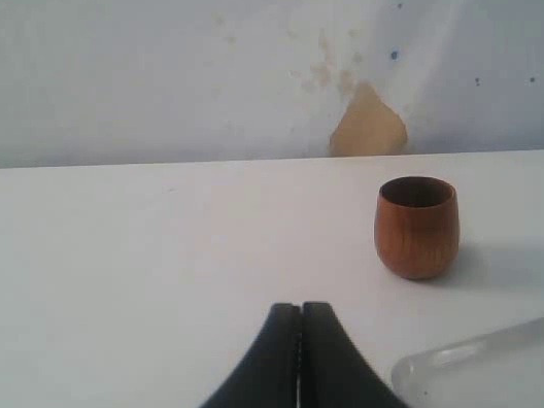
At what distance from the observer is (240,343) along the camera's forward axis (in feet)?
1.31

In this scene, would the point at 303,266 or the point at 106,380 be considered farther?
the point at 303,266

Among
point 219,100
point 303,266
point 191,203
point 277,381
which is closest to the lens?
point 277,381

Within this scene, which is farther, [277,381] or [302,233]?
[302,233]

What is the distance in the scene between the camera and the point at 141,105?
2.310 ft

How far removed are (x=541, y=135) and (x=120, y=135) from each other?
23.05 inches

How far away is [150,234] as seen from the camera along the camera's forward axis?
1.818ft

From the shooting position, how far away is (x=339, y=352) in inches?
3.58

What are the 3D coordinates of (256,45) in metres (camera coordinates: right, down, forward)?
(-0.020, -0.199, 0.637)

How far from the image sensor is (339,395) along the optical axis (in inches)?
3.06

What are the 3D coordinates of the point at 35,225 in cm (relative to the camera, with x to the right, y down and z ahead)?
(-27.0, 2.4, 59.6)

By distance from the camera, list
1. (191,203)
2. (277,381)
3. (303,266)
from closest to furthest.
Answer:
(277,381), (303,266), (191,203)

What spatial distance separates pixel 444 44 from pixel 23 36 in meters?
0.53

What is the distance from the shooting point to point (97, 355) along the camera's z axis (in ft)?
1.34

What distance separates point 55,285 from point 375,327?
300 millimetres

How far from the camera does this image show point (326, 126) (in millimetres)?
694

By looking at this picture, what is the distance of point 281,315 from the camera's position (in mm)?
108

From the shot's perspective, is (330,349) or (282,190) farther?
(282,190)

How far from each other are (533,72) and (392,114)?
17.9 cm

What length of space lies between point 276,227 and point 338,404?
0.47m

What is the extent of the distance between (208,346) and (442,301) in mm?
194

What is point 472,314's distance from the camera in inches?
15.82

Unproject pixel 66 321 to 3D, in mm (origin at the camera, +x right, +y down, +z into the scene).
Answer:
(-175, 101, 446)
